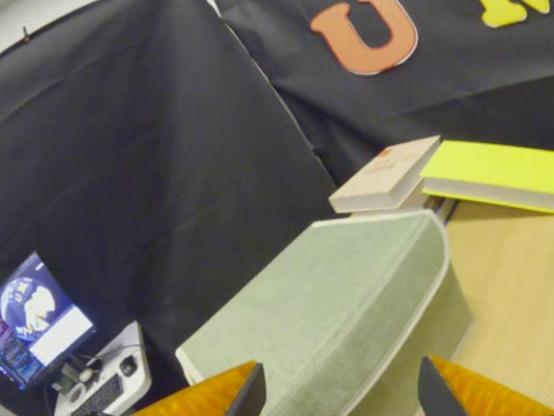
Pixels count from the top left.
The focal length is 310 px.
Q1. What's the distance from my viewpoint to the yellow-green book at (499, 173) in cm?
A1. Roughly 41.5 cm

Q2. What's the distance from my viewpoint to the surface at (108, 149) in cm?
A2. Roughly 90.1 cm

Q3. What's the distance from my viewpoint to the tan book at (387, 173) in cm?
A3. Roughly 58.0 cm

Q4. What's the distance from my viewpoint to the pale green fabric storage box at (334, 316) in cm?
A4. Roughly 21.4 cm

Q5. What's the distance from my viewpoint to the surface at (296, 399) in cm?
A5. Roughly 16.6 cm

